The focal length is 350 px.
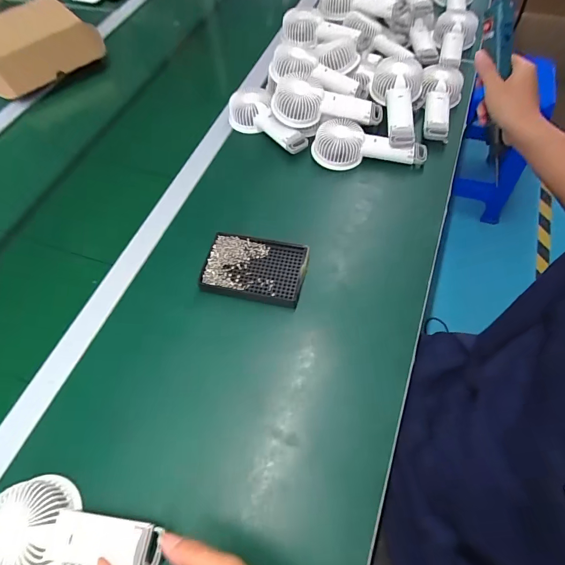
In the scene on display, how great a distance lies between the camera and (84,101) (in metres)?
0.854

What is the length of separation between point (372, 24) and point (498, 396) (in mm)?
702

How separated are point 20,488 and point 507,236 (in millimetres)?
1563

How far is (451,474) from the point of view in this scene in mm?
416

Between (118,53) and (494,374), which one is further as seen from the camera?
(118,53)

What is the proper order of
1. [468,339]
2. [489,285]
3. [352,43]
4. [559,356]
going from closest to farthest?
1. [559,356]
2. [468,339]
3. [352,43]
4. [489,285]

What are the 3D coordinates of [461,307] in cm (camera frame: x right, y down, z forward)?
(72.5, 10.1, 143.3)

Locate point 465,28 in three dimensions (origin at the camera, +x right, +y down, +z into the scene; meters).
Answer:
(0.367, -0.511, 0.710)

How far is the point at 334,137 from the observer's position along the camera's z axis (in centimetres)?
58.5

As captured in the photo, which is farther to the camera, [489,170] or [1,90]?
[489,170]

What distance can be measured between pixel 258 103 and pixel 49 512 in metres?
0.641

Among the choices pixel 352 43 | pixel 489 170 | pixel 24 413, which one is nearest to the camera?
pixel 24 413

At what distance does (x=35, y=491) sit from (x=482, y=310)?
1494 mm

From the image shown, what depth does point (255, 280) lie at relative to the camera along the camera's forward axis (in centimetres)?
48.6

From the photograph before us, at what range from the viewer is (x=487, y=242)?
1.378 metres

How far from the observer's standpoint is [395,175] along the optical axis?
0.599m

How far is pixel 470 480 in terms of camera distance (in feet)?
1.276

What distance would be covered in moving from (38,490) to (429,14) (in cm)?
102.1

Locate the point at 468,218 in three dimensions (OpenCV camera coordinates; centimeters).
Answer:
(71.3, -24.3, 135.2)

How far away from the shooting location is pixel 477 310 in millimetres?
1422

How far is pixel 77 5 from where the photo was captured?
889mm

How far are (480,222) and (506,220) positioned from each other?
0.306ft

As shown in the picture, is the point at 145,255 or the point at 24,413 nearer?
the point at 24,413
